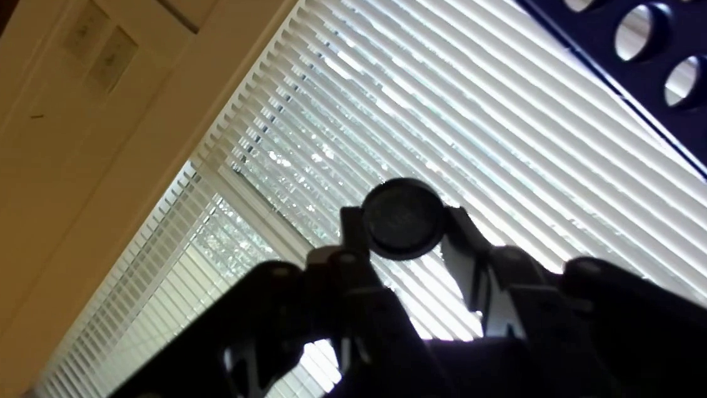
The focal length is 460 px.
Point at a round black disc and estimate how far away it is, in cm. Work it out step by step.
Position in the image: (402, 218)
Edges: (396, 179), (414, 258)
Span in pixels = sqrt((414 - 396)^2 + (258 - 179)^2) = 81 px
Real span ≈ 3.0 cm
Distance = focal length * real span / span in pixels = 460 * 3.0 / 81 = 17.0 cm
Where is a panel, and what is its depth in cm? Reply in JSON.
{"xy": [648, 76], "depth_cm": 19.7}
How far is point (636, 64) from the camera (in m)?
0.196
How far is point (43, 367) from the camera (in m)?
0.931
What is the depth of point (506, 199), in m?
0.609
